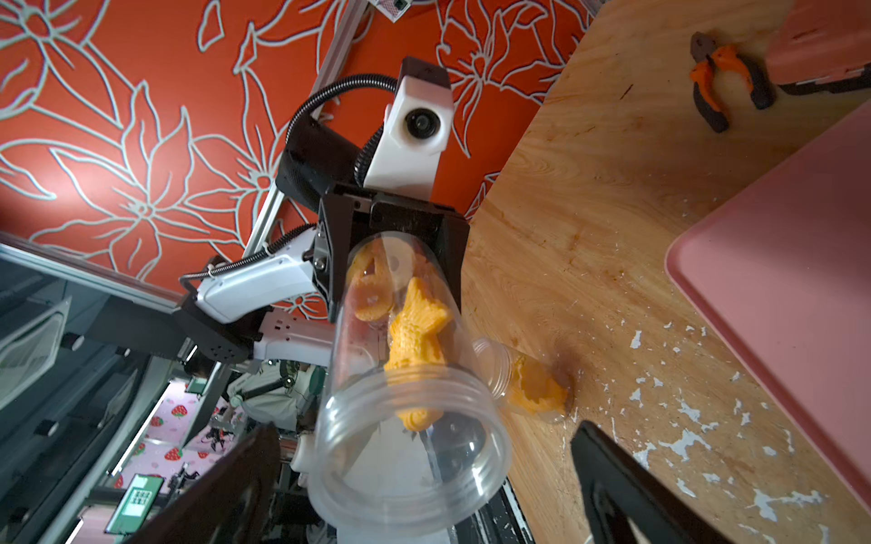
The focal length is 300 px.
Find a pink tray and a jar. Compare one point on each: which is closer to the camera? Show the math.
Pink tray: at (769, 267), depth: about 25.9 cm
Jar: at (530, 388), depth: about 34.0 cm
Comparison: 25.9 < 34.0
Answer: pink tray
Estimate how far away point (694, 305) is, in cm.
28.3
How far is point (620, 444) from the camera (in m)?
0.304
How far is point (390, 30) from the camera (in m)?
0.609
